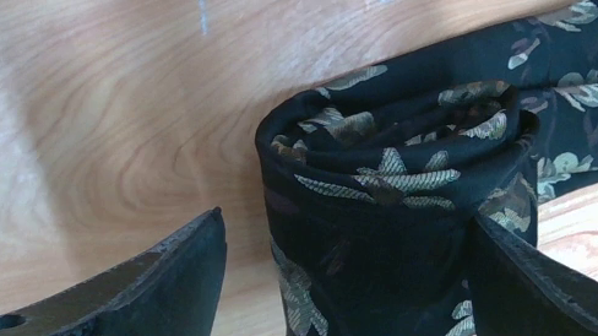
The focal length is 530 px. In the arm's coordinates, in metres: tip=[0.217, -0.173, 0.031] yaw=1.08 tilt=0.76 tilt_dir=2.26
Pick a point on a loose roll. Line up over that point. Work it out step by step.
Loose roll: pixel (385, 218)
Going straight down, the gripper lands at: (345, 224)
Offset right in the image ≈ 0.001 m
Offset up in the image ≈ 0.009 m
Image right, in the arm's axes = (cos(yaw), sin(yaw)) = (cos(1.08), sin(1.08)) = (0.471, 0.882)
Image up, in the arm's axes = (-sin(yaw), cos(yaw)) = (-0.882, 0.471)
Move = offset right × image right + offset up × image up = 0.001 × (0.471, 0.882) + 0.009 × (-0.882, 0.471) = (-0.007, 0.005) m
New position = tip + move = (0.217, -0.173) + (-0.007, 0.005) = (0.210, -0.168) m
Length of the move = √((-0.007)² + 0.005²) = 0.009 m
Lined up to begin with (within 0.02 m)? 0.009 < 0.02, so yes
